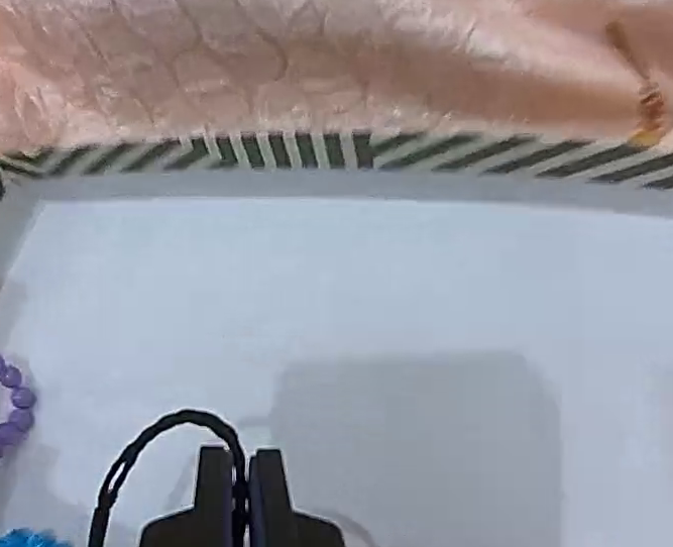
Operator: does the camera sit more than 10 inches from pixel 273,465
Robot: No
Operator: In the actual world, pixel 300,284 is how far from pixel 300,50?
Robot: 3.8 inches
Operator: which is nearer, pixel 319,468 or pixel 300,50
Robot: Pixel 319,468
